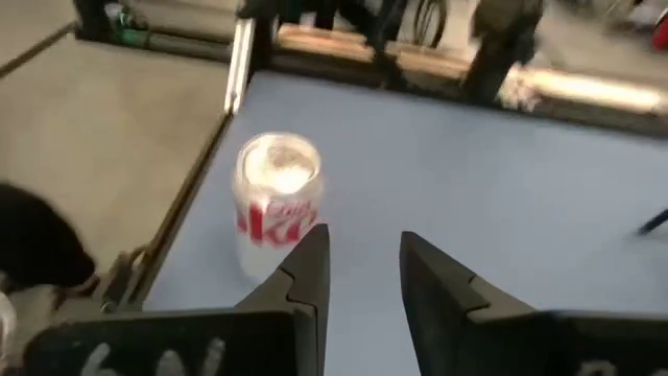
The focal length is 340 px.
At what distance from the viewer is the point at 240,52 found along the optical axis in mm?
464

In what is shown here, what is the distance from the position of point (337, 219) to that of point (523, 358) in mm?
322

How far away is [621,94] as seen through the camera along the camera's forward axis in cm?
61.5

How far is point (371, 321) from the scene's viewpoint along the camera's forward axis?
0.966 ft

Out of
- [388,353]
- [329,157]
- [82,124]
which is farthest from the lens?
[82,124]

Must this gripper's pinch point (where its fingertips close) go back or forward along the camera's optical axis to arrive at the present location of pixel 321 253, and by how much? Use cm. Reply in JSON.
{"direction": "back", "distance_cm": 2.4}

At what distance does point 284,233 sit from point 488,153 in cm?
38.3

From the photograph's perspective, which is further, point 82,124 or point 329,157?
point 82,124

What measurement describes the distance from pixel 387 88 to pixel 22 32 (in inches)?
100.32

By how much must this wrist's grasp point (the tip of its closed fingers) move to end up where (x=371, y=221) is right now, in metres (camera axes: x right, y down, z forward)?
(0.027, 0.017, 0.265)

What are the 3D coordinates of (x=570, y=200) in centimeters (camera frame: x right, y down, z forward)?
(31.1, 1.4, 44.9)

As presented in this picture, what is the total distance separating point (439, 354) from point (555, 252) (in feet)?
1.246

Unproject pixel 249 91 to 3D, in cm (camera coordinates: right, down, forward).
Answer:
(-13.4, -15.1, 51.9)

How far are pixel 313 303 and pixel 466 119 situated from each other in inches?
21.79

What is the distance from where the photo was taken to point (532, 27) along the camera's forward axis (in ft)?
1.513

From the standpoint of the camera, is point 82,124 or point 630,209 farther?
point 82,124

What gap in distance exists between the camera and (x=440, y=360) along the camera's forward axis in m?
0.075

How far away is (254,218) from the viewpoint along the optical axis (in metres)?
0.218

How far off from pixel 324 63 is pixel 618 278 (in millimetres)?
494

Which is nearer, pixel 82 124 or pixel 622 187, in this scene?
pixel 622 187

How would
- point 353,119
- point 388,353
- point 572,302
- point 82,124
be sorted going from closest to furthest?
1. point 388,353
2. point 572,302
3. point 353,119
4. point 82,124

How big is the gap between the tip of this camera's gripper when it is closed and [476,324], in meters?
0.050

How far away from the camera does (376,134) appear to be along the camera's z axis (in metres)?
0.490

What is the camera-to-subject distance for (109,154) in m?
1.429

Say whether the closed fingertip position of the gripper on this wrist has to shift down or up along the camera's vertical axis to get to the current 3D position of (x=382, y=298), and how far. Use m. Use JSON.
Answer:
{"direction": "down", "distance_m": 0.081}

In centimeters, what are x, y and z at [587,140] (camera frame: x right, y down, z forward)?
(41.8, -8.3, 56.3)

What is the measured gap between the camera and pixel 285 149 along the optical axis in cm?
23.2
